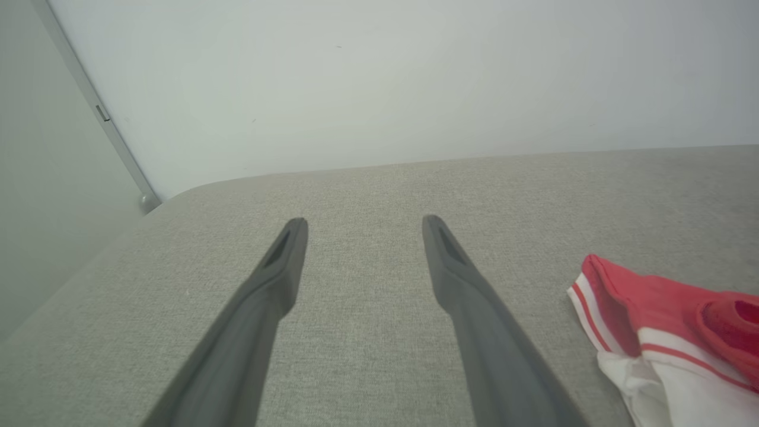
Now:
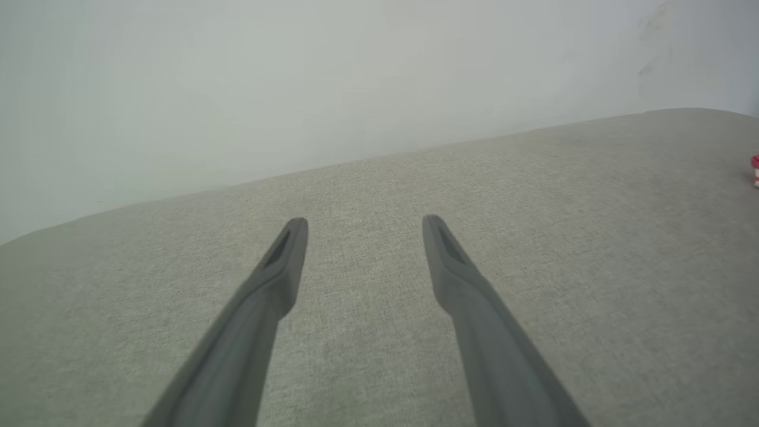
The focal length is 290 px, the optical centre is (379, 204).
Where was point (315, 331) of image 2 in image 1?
hidden
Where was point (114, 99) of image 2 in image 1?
[275, 90]
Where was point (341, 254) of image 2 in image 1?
[468, 225]
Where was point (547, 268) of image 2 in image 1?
[642, 258]
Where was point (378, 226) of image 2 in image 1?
[496, 210]
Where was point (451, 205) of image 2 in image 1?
[559, 202]
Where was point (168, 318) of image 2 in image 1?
[348, 247]
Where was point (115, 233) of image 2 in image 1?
[286, 190]
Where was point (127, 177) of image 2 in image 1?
[272, 151]
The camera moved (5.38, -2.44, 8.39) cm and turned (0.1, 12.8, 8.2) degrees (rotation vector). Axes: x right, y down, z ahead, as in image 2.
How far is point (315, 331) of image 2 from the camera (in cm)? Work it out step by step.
Same point in image 1: hidden, so can't triangulate
Depth ≈ 16.9 cm
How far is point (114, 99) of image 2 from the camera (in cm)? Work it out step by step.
Same point in image 1: (275, 90)
Lens distortion: too large to triangulate
Depth ≈ 44.2 cm
